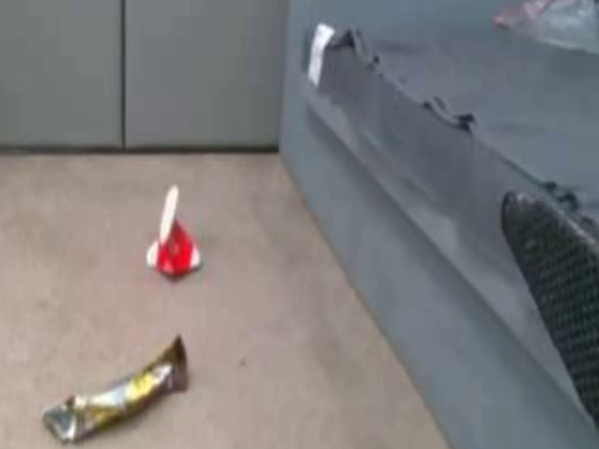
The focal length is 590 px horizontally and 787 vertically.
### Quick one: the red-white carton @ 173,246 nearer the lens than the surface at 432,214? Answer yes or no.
No

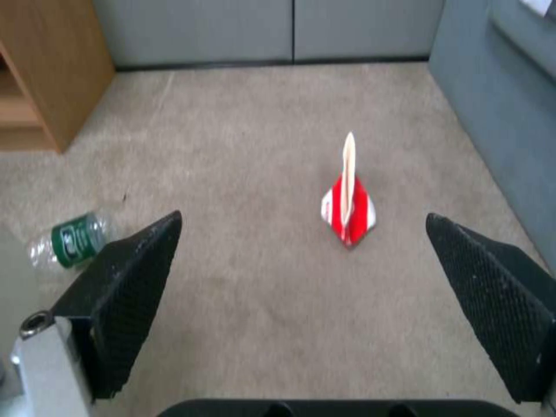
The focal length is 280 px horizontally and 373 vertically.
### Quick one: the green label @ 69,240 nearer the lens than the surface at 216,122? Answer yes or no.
Yes

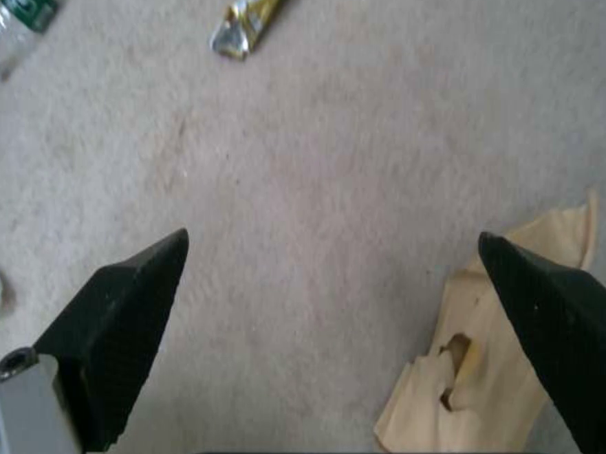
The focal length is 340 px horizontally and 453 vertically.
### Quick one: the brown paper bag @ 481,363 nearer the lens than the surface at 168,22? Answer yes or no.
Yes

